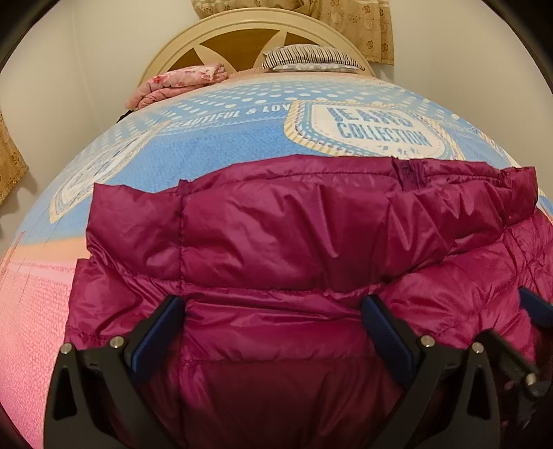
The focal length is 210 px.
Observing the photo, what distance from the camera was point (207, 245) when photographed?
0.110 m

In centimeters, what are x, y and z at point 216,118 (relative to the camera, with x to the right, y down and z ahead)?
(-11.1, -24.0, 37.9)

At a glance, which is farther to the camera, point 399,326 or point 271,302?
point 271,302

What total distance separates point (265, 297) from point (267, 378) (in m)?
0.040

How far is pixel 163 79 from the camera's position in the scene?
2.585 feet

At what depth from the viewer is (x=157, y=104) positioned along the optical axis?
76.4 cm

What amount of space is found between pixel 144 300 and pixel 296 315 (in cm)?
8.9

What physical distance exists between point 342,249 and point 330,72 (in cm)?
129.5

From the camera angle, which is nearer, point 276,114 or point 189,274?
point 189,274

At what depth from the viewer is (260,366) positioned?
0.082 meters

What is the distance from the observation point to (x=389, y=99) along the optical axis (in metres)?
0.456

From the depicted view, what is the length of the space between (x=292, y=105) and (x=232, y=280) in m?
0.423

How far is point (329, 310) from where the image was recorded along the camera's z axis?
0.100 metres

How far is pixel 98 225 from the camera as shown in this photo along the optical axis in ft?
0.351

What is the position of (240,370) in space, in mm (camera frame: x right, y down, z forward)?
(-13, 61, 81)

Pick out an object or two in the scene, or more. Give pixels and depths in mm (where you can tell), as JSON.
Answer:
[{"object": "striped pillow", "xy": [311, 58], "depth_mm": 912}, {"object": "folded pink floral blanket", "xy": [180, 82], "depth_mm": 816}, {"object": "magenta puffer jacket", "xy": [276, 241], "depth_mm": 101}, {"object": "cream headboard", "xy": [249, 31]}]

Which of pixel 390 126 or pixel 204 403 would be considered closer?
pixel 204 403

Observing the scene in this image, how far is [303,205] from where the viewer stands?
10.0 cm
